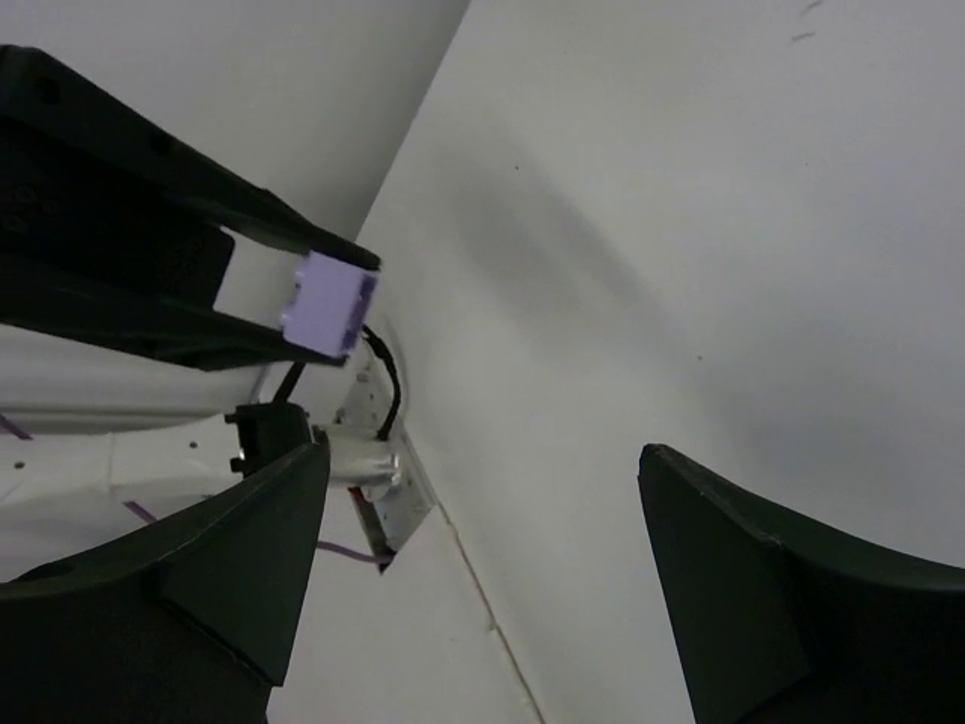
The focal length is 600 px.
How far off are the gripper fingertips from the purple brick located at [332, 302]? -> 3.4in
